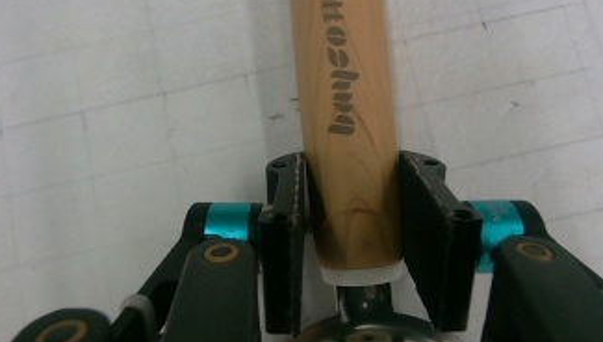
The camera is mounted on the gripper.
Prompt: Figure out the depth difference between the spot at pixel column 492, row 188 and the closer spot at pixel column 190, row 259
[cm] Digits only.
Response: 4.6

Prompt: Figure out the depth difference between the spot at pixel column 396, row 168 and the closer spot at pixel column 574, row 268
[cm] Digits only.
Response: 2.8

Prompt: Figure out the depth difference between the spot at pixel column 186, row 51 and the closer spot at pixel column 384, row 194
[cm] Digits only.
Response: 3.2

